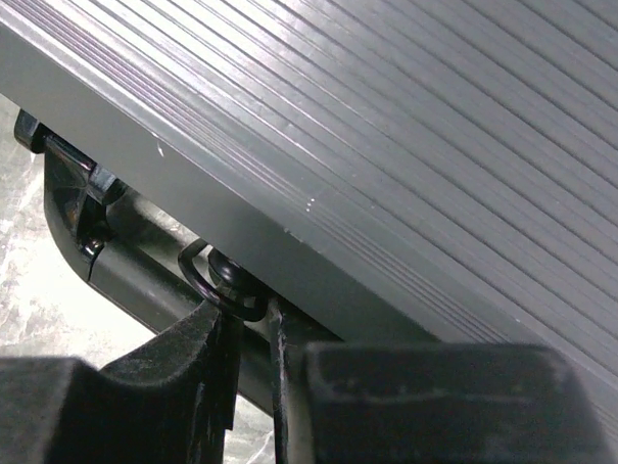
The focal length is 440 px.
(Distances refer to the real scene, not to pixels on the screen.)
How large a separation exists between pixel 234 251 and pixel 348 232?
2.2cm

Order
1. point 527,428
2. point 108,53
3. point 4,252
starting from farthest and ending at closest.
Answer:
point 4,252
point 108,53
point 527,428

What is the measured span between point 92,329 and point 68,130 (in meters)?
0.121

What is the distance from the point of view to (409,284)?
0.076 metres

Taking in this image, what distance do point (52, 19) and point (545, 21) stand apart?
81 mm

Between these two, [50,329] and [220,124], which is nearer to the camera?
[220,124]

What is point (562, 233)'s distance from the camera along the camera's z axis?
7.6cm

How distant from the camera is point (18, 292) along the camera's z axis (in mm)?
172

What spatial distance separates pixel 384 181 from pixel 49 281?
156 mm

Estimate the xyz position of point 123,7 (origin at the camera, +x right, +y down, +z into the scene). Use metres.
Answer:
(-0.031, -0.038, 0.071)

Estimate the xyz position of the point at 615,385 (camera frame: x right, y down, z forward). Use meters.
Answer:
(0.051, 0.026, 0.078)

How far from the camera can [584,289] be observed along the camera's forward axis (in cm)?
7.7

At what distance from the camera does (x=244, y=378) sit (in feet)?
0.476

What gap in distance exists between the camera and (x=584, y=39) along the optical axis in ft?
0.243

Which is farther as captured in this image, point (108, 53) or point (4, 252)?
point (4, 252)

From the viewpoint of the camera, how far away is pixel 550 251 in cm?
7.6

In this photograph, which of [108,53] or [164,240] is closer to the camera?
[108,53]

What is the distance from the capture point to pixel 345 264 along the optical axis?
7.5 cm

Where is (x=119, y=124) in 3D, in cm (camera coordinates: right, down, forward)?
(-3.3, -1.8, 7.3)

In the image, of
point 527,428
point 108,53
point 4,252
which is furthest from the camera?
point 4,252

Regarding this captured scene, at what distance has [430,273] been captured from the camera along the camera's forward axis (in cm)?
7.6

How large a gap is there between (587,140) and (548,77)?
0.040 ft

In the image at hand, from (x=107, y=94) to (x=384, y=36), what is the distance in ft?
0.154
